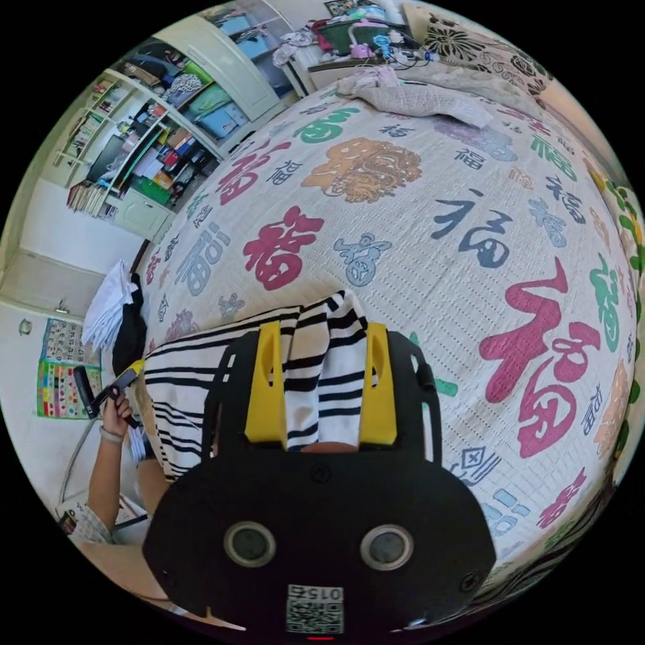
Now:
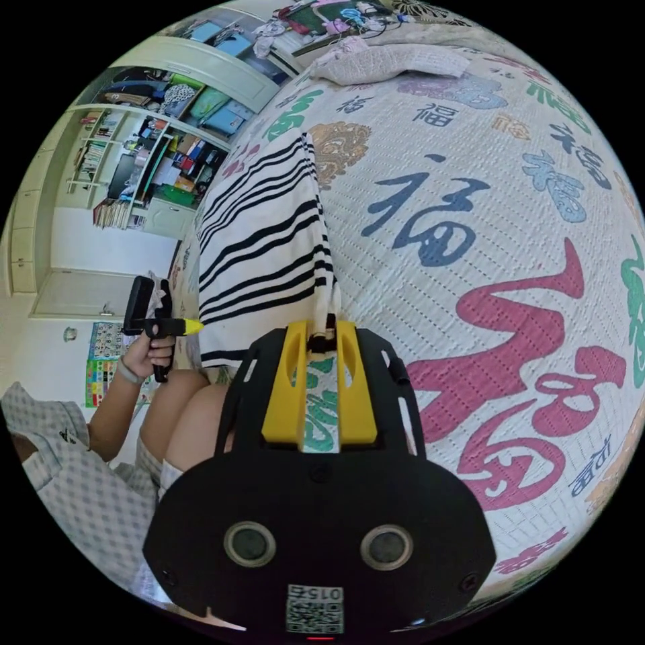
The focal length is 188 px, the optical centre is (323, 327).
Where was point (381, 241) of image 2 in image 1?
[449, 245]
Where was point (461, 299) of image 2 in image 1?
[507, 291]
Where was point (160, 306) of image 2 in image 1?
[130, 301]
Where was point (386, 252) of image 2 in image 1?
[454, 253]
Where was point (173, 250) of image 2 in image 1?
[137, 249]
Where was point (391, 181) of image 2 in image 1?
[448, 202]
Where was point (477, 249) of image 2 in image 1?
[511, 260]
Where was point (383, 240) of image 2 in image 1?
[450, 244]
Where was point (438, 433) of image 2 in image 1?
[504, 391]
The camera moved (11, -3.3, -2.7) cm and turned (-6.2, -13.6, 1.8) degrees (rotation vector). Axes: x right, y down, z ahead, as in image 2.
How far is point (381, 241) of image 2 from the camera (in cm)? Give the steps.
Match in image 1: (449, 245)
Lens distortion: too large to triangulate
Depth ≈ 13.9 cm
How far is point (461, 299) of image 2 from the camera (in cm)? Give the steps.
Match in image 1: (507, 291)
Lens distortion: too large to triangulate
Depth ≈ 10.5 cm
